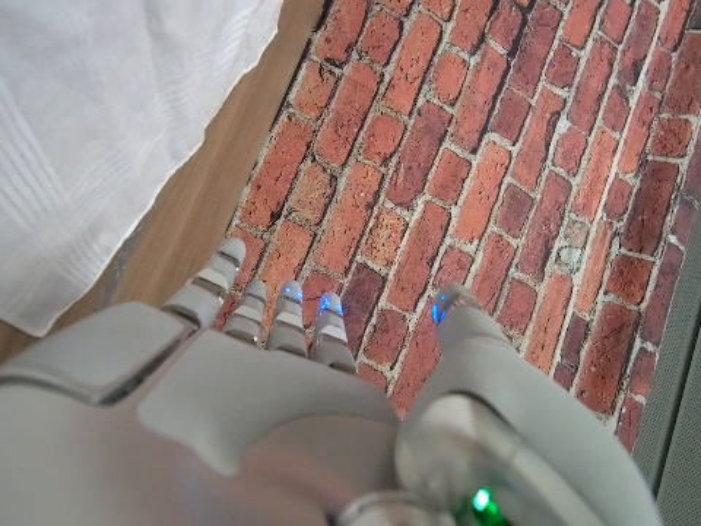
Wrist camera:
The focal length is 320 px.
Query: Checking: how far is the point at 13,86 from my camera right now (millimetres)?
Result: The depth of the point at 13,86 is 118 mm.
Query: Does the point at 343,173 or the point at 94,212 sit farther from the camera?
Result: Depth comparison of the point at 343,173 and the point at 94,212: the farther is the point at 343,173.
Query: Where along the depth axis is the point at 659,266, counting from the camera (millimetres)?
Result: From where the picture was taken, the point at 659,266 is about 669 mm away.
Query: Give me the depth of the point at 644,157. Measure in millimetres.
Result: The point at 644,157 has a depth from the camera of 714 mm.
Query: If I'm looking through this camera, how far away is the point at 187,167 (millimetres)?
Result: The range from the camera to the point at 187,167 is 291 mm.
